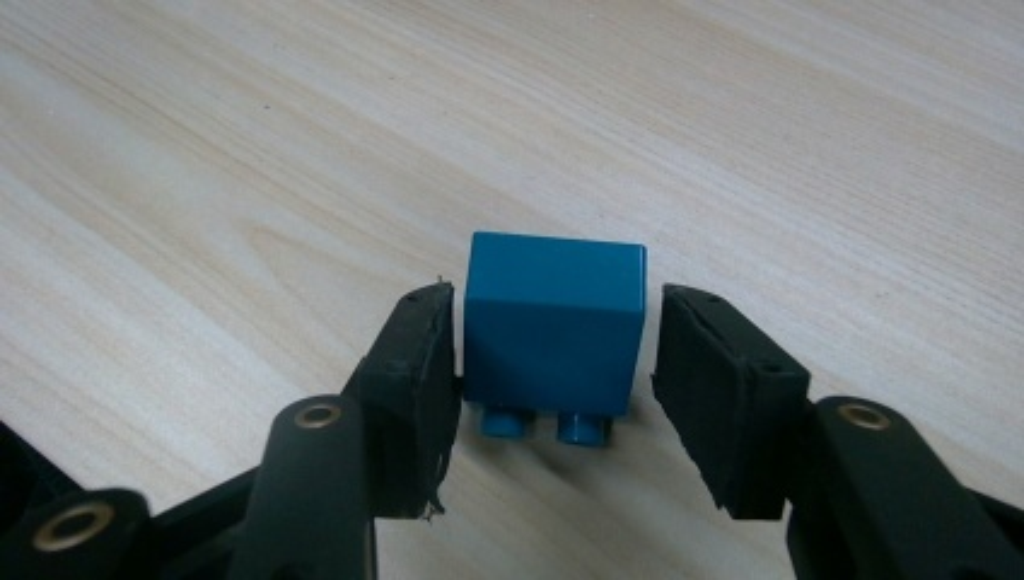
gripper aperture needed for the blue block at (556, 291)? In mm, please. ~29 mm.
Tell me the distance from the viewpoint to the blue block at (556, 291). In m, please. ~0.086 m.
